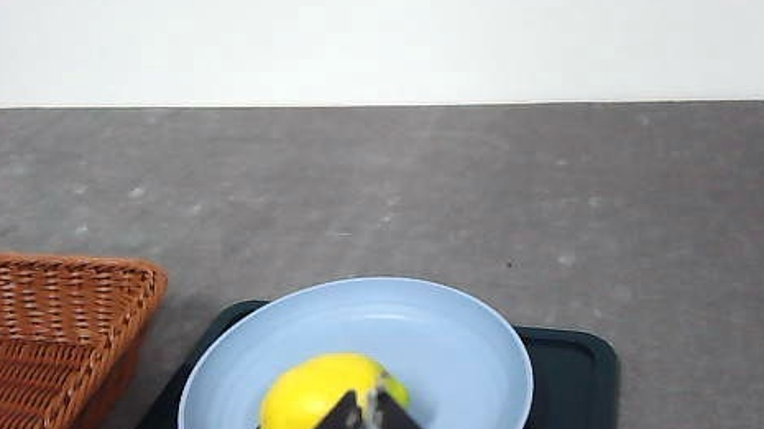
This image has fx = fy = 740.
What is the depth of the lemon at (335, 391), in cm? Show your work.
Physical size ≈ 6.9 cm
Opposite edges: (260, 424), (384, 370)
Size in the image = √((384 - 260)² + (424 - 370)²) = 135 px
Distance = focal length × physical size / size in the image = 740 × 6.9 / 135 = 37.8 cm
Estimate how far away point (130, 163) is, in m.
0.763
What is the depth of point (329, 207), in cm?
63.8
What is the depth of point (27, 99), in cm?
92.3
